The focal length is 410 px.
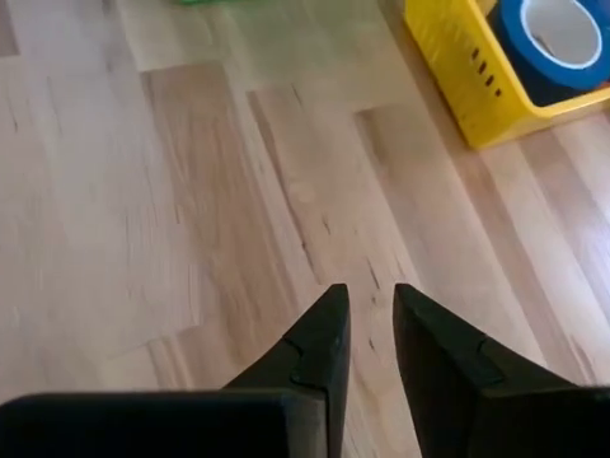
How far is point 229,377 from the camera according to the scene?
0.531ft

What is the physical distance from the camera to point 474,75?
0.598ft

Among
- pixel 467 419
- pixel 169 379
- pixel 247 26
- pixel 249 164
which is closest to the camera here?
pixel 467 419

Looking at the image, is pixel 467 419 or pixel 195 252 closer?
pixel 467 419

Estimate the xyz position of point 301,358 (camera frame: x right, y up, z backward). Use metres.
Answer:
(0.000, -0.021, -0.067)

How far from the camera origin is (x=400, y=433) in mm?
165

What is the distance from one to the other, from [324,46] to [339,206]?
0.292 ft

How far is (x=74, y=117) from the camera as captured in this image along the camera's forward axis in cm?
18.3

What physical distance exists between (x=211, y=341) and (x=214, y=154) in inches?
3.18

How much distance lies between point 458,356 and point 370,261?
4.72 inches

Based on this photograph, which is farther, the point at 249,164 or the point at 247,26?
the point at 247,26

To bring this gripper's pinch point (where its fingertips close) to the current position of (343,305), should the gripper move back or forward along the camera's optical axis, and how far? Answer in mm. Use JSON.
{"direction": "back", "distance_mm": 18}

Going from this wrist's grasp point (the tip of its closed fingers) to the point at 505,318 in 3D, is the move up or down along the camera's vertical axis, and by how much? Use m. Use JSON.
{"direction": "down", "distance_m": 0.023}

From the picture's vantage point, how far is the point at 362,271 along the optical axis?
18.3 cm

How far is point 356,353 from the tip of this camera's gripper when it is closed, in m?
0.072

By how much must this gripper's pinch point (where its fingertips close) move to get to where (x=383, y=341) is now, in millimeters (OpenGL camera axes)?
(14, -29, -67)

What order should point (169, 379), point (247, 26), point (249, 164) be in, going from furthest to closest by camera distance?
point (247, 26)
point (249, 164)
point (169, 379)

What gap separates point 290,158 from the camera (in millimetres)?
193

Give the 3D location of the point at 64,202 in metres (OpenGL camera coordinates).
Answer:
(-0.096, 0.010, -0.172)

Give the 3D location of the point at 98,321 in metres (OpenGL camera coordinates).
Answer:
(-0.077, -0.035, -0.161)

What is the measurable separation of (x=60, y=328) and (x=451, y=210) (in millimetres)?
173

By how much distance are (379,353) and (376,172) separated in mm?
84

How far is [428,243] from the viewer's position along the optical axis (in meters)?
0.192

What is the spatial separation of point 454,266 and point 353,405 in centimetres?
7.8

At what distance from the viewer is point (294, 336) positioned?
2.96 inches

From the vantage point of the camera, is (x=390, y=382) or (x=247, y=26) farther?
(x=247, y=26)

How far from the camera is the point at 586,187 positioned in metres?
0.216
